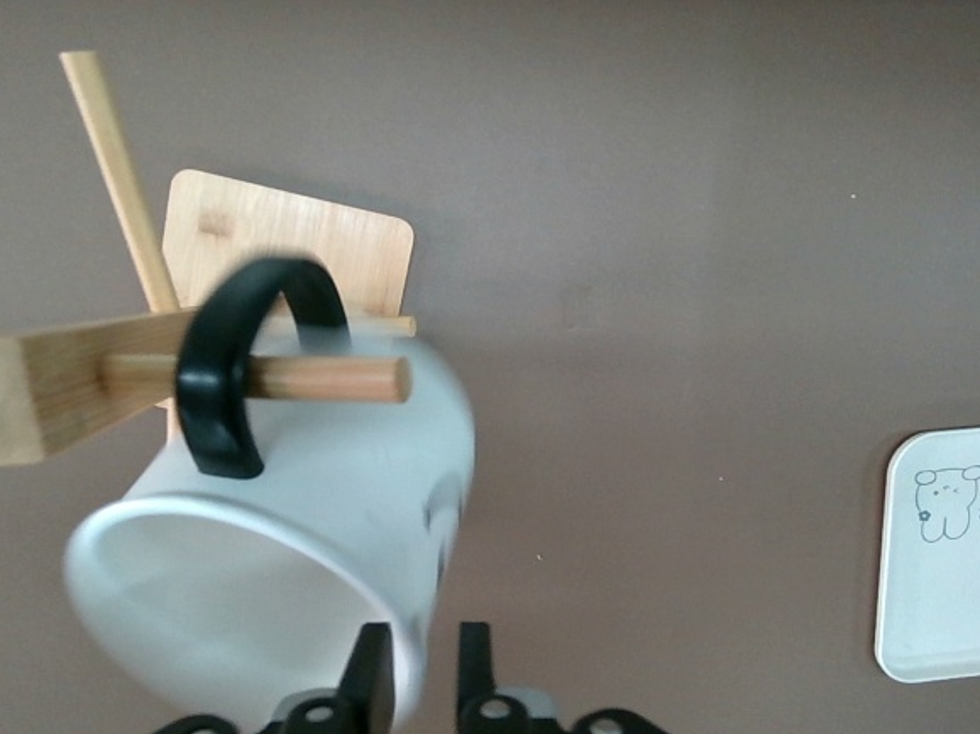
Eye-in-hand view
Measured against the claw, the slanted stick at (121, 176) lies left.
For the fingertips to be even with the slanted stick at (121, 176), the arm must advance 0.058 meters.
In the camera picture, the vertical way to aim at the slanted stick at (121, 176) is up.
